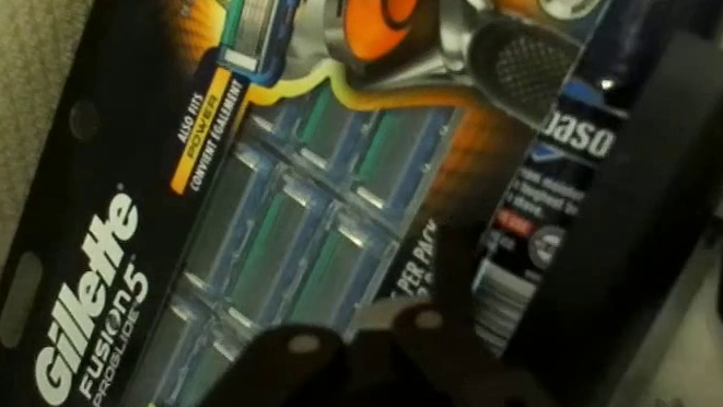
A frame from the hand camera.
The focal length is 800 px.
Of point (394, 276) and the orange-black Gillette pack seen at (189, 213), the one in front from the camera's view is point (394, 276).
